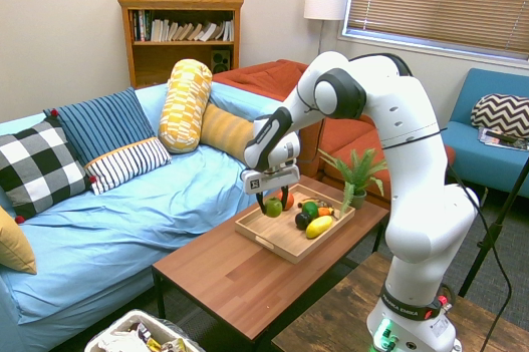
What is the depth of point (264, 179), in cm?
134.6
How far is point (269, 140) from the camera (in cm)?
108.8
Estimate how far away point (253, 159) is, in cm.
116.2
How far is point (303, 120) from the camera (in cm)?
101.1
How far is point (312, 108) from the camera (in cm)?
97.7
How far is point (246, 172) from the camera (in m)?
1.332
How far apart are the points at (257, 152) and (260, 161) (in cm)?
2.7
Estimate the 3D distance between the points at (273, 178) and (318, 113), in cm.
39.0
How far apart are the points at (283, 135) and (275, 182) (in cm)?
31.9
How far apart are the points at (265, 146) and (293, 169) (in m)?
0.269
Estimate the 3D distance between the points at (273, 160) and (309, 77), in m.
0.289
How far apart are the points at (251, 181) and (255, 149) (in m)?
0.202
